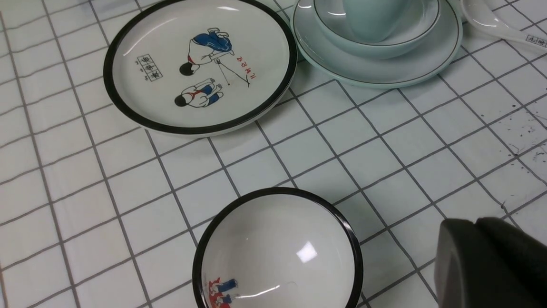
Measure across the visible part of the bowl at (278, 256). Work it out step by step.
Physical span ≈ 11.2 cm
Edge pixels: (197, 247), (359, 247)
Span in the image = 359 − 197 = 162 px
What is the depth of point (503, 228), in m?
0.11
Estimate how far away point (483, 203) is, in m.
0.37
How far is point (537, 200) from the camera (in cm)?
37.6
